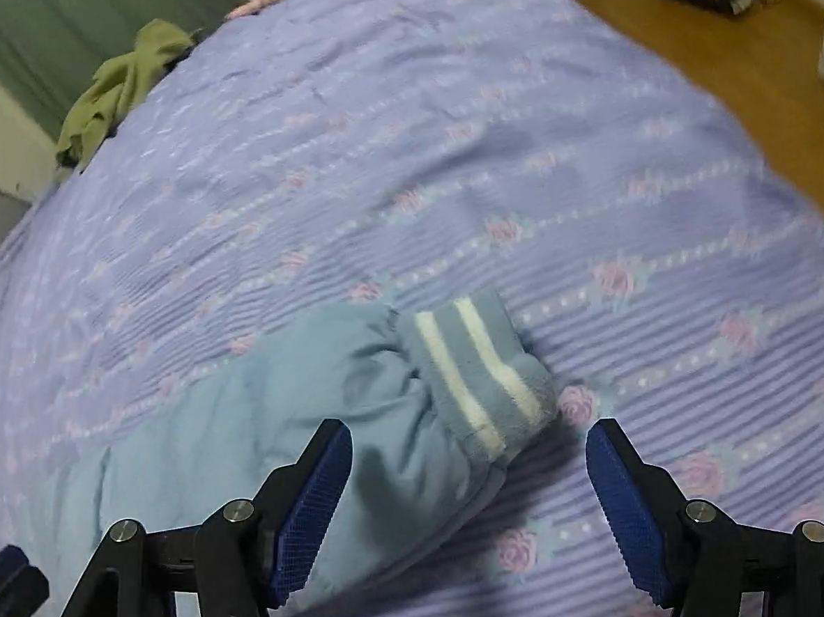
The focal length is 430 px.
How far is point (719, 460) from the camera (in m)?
0.149
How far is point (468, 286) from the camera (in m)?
0.216
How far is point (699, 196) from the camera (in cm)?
21.1
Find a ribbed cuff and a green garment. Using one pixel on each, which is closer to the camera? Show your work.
Ribbed cuff: pixel (491, 393), depth ≈ 14.0 cm
Green garment: pixel (131, 88), depth ≈ 72.0 cm
Depths: 14.0 < 72.0
Closer to the camera: ribbed cuff
